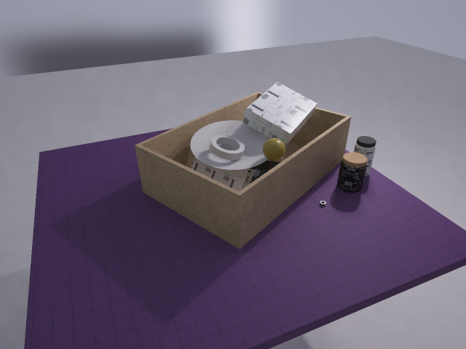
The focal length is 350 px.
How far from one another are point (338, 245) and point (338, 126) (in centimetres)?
41.3

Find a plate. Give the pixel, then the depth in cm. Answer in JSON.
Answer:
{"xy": [235, 131], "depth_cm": 120.3}

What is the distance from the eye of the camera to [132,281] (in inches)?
32.52

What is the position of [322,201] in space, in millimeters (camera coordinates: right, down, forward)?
(272, 83, 1070)

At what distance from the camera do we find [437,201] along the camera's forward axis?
224.3 centimetres

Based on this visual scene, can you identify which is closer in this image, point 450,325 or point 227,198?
point 227,198

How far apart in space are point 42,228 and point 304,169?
0.767m

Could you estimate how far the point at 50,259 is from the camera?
2.910 feet

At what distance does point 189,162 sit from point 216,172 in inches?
6.55

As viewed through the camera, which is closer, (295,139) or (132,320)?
(132,320)

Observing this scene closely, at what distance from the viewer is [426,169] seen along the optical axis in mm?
2562

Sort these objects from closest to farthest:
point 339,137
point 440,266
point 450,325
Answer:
1. point 440,266
2. point 339,137
3. point 450,325

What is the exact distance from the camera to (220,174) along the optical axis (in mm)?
1101

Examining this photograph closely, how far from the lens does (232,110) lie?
1.325m

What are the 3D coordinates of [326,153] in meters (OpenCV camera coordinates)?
(0.303, -0.070, 1.148)

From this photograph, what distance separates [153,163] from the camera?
3.331ft

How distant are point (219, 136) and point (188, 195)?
246 millimetres

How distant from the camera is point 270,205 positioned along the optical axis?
0.964 m
